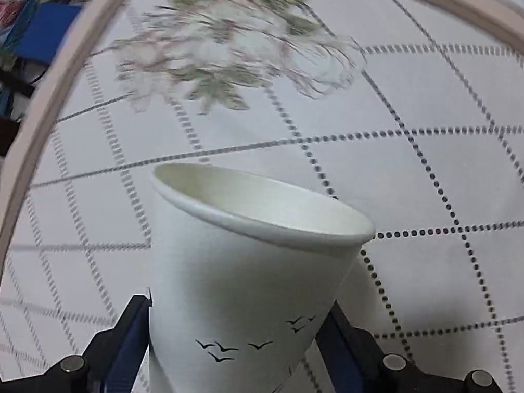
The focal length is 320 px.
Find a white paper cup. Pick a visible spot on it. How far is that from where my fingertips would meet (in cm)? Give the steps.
Where the fingertips would meet: pixel (230, 298), depth ≈ 13.1 cm
White paper cup: pixel (253, 256), depth ≈ 7.0 cm
Ahead = object depth − fingertip depth = 7.0 − 13.1 = -6.1 cm
Right of the fingertips ≈ 0.5 cm
Down from the fingertips ≈ -2.6 cm
Total distance = √(ahead² + right² + down²) = √((-6.1)² + 0.5² + (-2.6)²) = 6.6 cm
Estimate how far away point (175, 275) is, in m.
0.08
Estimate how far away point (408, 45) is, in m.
0.17
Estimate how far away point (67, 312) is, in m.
0.25
